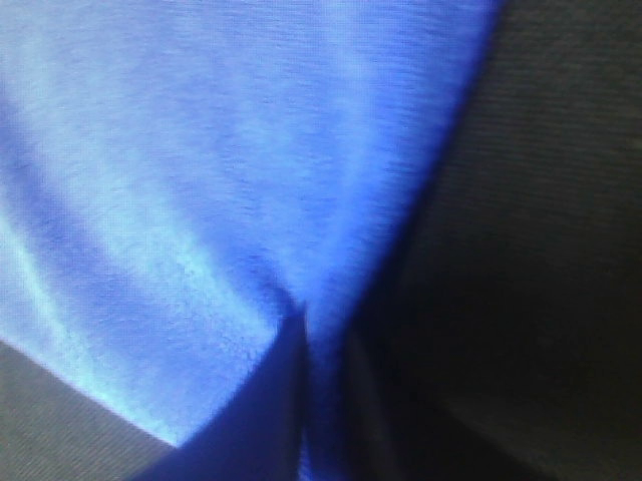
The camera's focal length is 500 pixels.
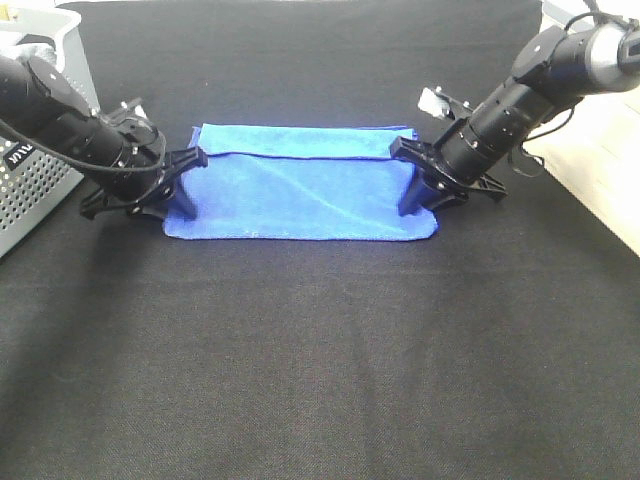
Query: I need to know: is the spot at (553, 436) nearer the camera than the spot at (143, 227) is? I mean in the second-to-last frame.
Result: yes
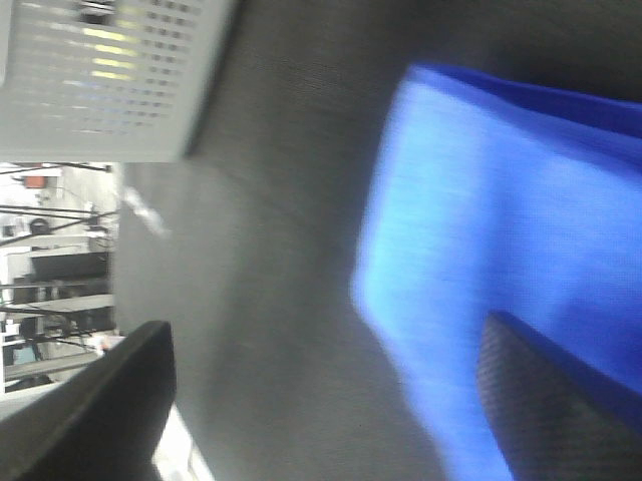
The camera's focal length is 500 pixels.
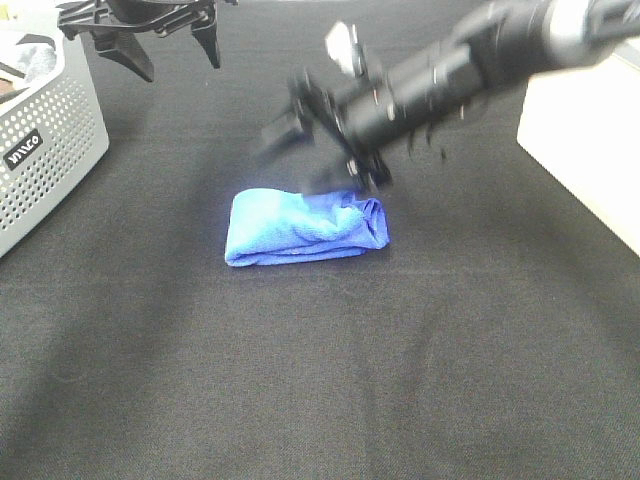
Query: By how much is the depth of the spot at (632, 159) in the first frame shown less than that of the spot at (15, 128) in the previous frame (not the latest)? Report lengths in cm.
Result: 25 cm
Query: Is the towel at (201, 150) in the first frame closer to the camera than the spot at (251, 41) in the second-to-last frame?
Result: yes
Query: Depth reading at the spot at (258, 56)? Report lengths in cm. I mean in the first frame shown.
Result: approximately 13 cm
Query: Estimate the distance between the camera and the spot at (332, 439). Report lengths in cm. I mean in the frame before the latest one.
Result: approximately 29 cm
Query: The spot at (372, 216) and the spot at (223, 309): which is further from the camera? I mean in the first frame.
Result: the spot at (223, 309)
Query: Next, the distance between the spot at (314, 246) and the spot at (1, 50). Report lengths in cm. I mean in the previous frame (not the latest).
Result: approximately 22 cm
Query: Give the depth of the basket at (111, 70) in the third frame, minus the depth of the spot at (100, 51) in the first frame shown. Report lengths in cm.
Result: 19 cm
